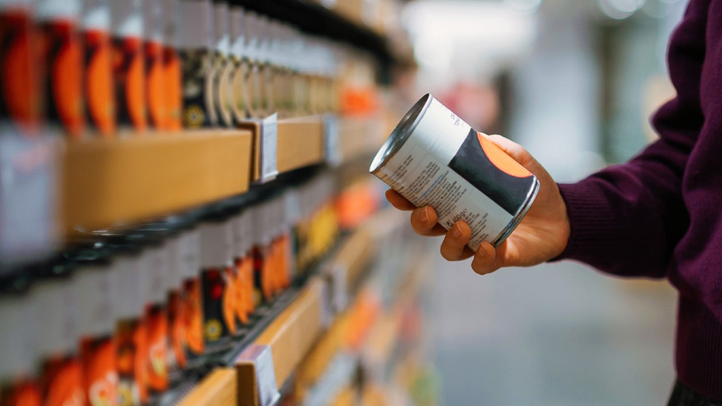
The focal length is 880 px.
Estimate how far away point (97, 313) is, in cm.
55.1
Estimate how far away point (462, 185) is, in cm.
61.9
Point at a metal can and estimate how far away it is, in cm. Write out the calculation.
Location: (456, 171)
Edges: (394, 132), (522, 217)
Apparent size = √((522 − 394)² + (217 − 132)²) = 154 px
Physical size ≈ 10.8 cm
Depth = focal length × physical size ÷ apparent size = 880 × 10.8 ÷ 154 = 61.7 cm
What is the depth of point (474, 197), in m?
0.623
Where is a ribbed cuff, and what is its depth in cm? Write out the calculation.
Location: (589, 221)
Edges: (583, 180), (590, 261)
Apparent size = √((590 − 583)² + (261 − 180)²) = 81 px
Physical size ≈ 6.8 cm
Depth = focal length × physical size ÷ apparent size = 880 × 6.8 ÷ 81 = 73.9 cm
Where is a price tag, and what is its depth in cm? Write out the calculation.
Location: (21, 197)
Edges: (18, 264), (23, 135)
Apparent size = √((23 − 18)² + (264 − 135)²) = 129 px
Physical size ≈ 5.7 cm
Depth = focal length × physical size ÷ apparent size = 880 × 5.7 ÷ 129 = 38.9 cm
